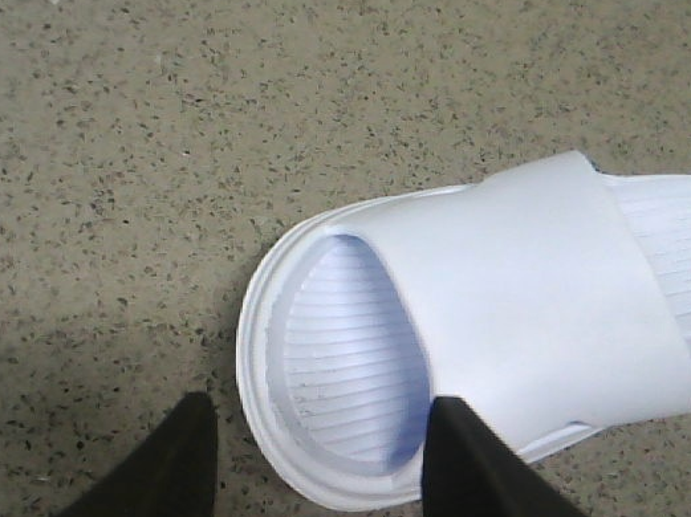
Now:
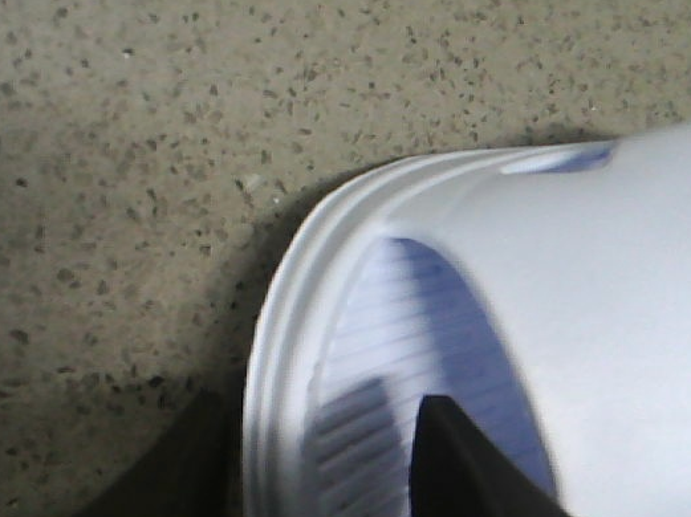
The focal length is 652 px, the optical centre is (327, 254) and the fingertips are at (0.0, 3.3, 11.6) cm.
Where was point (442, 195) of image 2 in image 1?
[367, 209]
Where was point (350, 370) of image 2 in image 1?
[309, 312]
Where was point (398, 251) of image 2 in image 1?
[342, 244]
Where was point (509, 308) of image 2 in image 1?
[399, 260]
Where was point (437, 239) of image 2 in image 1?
[359, 230]
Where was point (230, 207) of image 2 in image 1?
[247, 234]
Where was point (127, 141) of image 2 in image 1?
[184, 198]
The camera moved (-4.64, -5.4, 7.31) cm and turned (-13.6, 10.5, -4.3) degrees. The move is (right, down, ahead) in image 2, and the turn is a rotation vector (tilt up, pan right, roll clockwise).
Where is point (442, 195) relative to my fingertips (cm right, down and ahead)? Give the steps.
Same point in image 1: (367, 209)
Lens distortion: small
Without the rotation = (367, 209) rotated by (13.6, -10.5, 4.3) degrees = (255, 46)
Disparity in x = 255 − 442 = -187 px
Pixels from centre = 255 − 327 = -72 px
Depth = (focal length × move right − pixels from centre × move ahead) ÷ disparity = (652 × (-4.64) − (-72) × 7.31) ÷ (-187) = (-3025.28 − (-526.32)) ÷ (-187) = -2498.96 ÷ (-187) = 13.4 cm
Right of the camera = (x − centre x) × depth ÷ focal length = (442 − 327) × 13.4 ÷ 652 = 2.4 cm
Down from the camera = (y − centre y) × depth ÷ focal length = (195 − 254) × 13.4 ÷ 652 = -1.2 cm
Offset = (right, down, depth) − fingertips = (2.4, -1.2, 13.4) − (0.0, 3.3, 11.6) = (2.4, -4.5, 1.8) cm
Between the fingers? no
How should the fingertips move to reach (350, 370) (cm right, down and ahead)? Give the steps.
Same point in image 1: (309, 312)
Lens distortion: small
Without the rotation = (309, 312) rotated by (13.6, -10.5, 4.3) degrees = (188, 149)
Disparity in y = 149 − 370 = -221 px
Pixels from centre = 149 − 254 = -105 px
Depth = (focal length × move down − pixels from centre × move ahead) ÷ disparity = (652 × (-5.4) − (-105) × 7.31) ÷ (-221) = (-3520.8 − (-767.55)) ÷ (-221) = -2753.25 ÷ (-221) = 12.5 cm
Right of the camera = (x − centre x) × depth ÷ focal length = (350 − 327) × 12.5 ÷ 652 = 0.4 cm
Down from the camera = (y − centre y) × depth ÷ focal length = (370 − 254) × 12.5 ÷ 652 = 2.2 cm
Offset = (right, down, depth) − fingertips = (0.4, 2.2, 12.5) − (0.0, 3.3, 11.6) = (0.4, -1.1, 0.9) cm
Between the fingers? maybe
